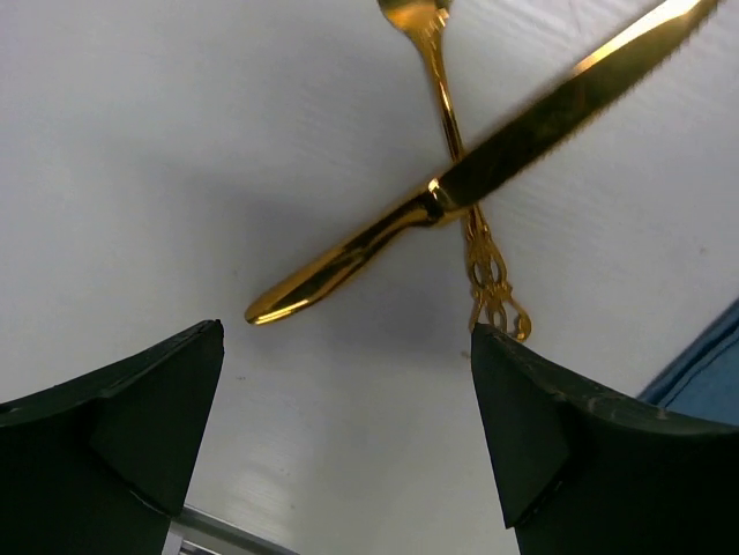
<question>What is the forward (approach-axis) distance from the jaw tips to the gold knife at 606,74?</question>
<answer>~6.4 cm</answer>
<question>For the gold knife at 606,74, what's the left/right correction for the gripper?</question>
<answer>right: 8.5 cm</answer>
